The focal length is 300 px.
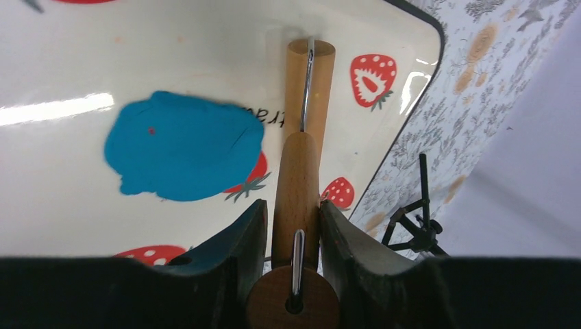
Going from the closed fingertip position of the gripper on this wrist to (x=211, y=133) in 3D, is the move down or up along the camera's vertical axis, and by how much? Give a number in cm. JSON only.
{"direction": "up", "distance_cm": 4.1}

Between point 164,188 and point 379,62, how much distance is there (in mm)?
198

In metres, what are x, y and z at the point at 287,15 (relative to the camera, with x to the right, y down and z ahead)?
(-0.004, -0.094, 0.182)

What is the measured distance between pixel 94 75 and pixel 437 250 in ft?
1.382

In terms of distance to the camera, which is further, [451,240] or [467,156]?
[451,240]

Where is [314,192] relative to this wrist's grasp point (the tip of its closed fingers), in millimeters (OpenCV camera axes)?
(12, -6, 3)

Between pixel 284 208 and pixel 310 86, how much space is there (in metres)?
0.086

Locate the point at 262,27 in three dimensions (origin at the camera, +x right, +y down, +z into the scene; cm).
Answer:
(-1.9, -8.5, 17.8)

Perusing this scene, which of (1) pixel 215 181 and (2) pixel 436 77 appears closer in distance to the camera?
(1) pixel 215 181

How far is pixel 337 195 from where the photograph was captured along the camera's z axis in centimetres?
33.8

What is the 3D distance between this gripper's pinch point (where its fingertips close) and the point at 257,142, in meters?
0.090

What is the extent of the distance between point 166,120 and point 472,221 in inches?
24.85

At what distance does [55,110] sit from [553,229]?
658 millimetres

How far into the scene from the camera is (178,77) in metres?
0.170

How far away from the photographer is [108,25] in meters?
0.139

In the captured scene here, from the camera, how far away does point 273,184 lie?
271 millimetres

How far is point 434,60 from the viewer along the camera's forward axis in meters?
0.283

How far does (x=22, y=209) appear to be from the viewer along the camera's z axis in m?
0.170

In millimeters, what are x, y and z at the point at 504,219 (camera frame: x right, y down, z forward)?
(395, 97, 549)

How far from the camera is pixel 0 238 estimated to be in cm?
17.4

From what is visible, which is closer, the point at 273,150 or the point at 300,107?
the point at 300,107

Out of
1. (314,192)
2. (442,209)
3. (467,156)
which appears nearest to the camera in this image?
(314,192)

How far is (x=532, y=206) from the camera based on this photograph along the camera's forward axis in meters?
0.501

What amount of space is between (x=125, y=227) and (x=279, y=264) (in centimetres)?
15.3

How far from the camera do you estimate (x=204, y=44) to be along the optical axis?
16.7 centimetres

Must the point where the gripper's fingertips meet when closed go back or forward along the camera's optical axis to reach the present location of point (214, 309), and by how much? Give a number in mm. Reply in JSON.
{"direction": "back", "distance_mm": 94}

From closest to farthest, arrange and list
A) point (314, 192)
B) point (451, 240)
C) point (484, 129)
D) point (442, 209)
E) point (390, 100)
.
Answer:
point (314, 192) < point (390, 100) < point (484, 129) < point (442, 209) < point (451, 240)
